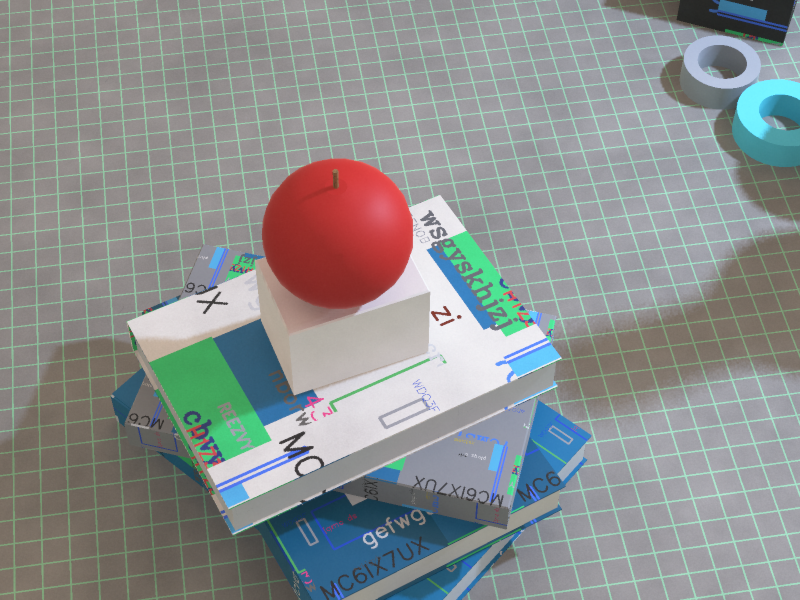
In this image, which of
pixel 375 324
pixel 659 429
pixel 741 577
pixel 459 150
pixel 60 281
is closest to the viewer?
pixel 375 324

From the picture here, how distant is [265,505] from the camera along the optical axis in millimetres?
744

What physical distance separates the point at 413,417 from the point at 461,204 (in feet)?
0.797

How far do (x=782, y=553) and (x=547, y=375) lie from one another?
0.161 metres

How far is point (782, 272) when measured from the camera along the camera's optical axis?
93.7cm

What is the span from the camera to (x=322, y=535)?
77.0cm

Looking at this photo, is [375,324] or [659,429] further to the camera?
[659,429]

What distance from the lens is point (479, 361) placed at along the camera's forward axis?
2.556 feet

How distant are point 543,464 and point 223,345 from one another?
0.567ft

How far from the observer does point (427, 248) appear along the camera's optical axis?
2.704 ft

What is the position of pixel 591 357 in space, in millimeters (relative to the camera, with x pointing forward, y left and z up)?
(898, -110, -33)

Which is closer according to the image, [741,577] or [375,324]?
[375,324]

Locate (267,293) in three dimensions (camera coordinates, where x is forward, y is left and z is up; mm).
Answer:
(748, 63, 3)

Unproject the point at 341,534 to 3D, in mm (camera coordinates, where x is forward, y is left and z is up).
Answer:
(771, 29, -115)

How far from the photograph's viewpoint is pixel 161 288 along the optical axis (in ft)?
3.043

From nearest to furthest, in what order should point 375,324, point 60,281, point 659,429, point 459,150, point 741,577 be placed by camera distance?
point 375,324 → point 741,577 → point 659,429 → point 60,281 → point 459,150

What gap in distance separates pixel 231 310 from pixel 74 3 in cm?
37.9

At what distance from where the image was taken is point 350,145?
1000 millimetres

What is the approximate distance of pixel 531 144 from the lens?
39.41 inches

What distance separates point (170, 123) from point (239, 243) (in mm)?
113

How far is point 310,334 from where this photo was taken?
0.733 m

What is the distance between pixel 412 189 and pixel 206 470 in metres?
0.286

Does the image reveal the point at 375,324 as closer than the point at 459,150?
Yes
